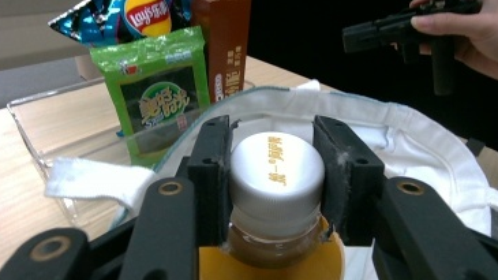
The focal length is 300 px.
To get to the white cap at (277, 165), which way along the depth axis does the green snack pack at (153, 67) move, closer to the camera or farther from it? -> closer
which direction in depth does the white cap at (277, 165) travel to get to the brown carton at (218, 6): farther from the camera or closer to it? -> farther
With the white cap at (277, 165) as the goal, is the required motion of the green snack pack at (153, 67) to the left or to the right in the image? -> right
Based on the image, is the white cap at (277, 165) less than 60 mm across? Answer yes or no. -> yes
From the green snack pack at (153, 67), is the white cap at (277, 165) down or up in the frame? -> down
Is the brown carton at (218, 6) down or up from the green snack pack at (153, 67), going by the image? -> up
